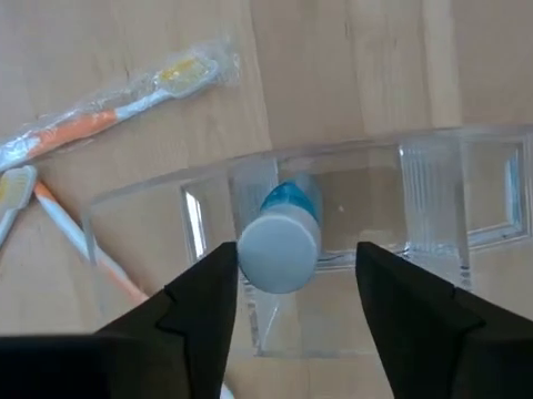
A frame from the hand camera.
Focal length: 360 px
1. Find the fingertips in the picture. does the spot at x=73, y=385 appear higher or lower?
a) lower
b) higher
a
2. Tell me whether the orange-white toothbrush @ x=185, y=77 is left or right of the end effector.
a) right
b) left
b
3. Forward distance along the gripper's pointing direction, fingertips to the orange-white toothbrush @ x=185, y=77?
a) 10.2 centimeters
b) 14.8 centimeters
a
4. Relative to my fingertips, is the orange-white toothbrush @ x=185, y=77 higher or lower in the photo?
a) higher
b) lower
a
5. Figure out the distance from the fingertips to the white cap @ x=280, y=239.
1.6 centimeters
